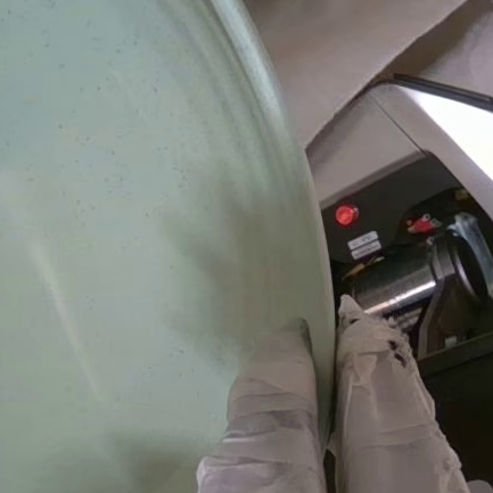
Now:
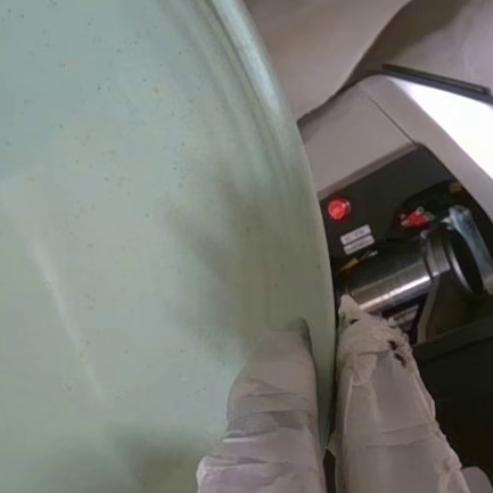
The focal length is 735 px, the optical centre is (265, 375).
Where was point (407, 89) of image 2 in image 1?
[415, 97]
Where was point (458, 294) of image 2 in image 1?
[462, 298]
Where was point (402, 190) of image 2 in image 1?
[409, 197]
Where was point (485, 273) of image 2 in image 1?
[490, 280]
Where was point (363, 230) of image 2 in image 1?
[371, 236]
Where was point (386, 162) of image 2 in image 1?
[394, 169]
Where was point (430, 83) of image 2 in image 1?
[438, 92]
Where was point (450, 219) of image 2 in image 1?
[456, 225]
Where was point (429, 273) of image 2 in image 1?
[434, 278]
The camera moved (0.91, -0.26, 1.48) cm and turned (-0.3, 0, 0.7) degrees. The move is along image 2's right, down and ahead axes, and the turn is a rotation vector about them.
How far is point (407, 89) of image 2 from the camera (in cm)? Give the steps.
Same point in image 1: (415, 97)
Lens distortion: small
Corrected for the turn = (415, 97) rotated by (0.3, 0, -0.7) degrees = (412, 91)
Shift in x = 412 − 407 = 5 px, too small to triangulate
Depth ≈ 83.5 cm
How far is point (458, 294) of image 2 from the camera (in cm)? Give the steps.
Same point in image 1: (462, 298)
Lens distortion: small
Corrected for the turn = (462, 298) rotated by (0.3, 0, -0.7) degrees = (461, 292)
Shift in x = 461 − 458 = 3 px, too small to triangulate
Depth ≈ 94.9 cm
